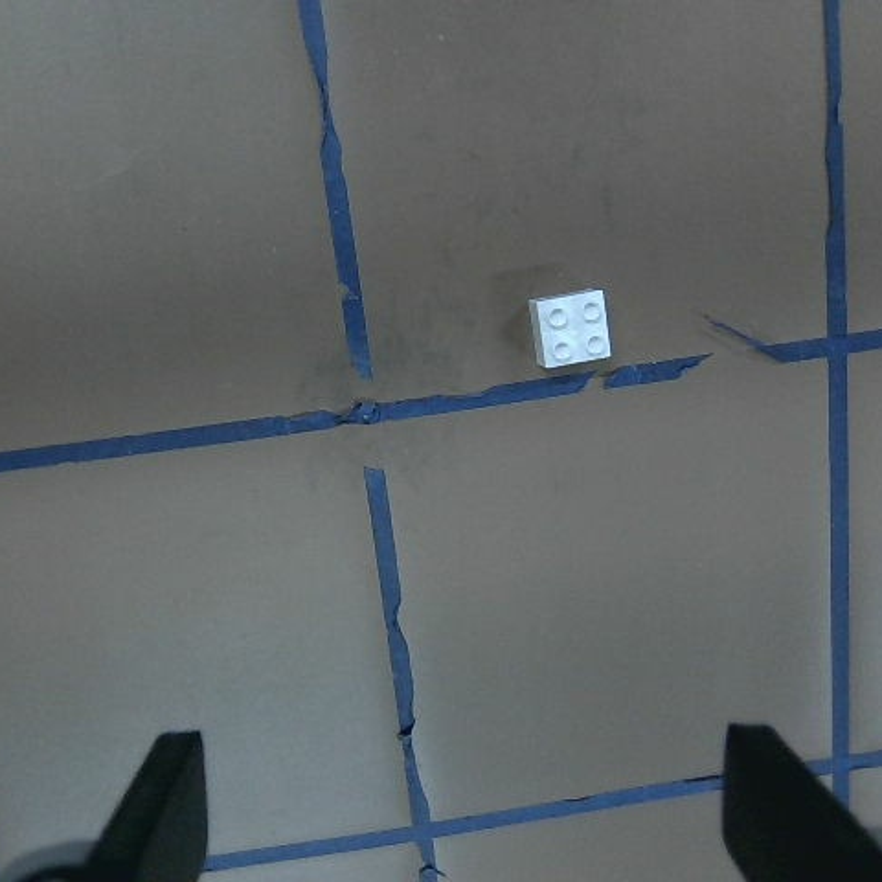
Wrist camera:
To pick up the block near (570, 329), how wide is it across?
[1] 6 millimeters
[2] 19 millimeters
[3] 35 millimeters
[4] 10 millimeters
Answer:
3
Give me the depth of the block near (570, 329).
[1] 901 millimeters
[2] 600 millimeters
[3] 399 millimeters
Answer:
3
